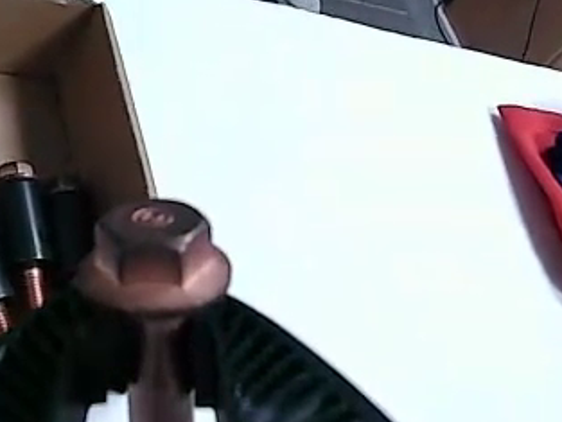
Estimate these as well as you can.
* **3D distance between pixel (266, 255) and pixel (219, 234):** 2.5 centimetres
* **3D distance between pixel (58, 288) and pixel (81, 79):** 9.5 centimetres
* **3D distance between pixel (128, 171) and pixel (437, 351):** 18.3 centimetres
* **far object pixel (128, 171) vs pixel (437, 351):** Pixel (437, 351)
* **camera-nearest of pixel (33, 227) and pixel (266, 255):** Pixel (33, 227)
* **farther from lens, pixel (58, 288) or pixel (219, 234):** Pixel (219, 234)
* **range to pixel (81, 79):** 34.4 centimetres
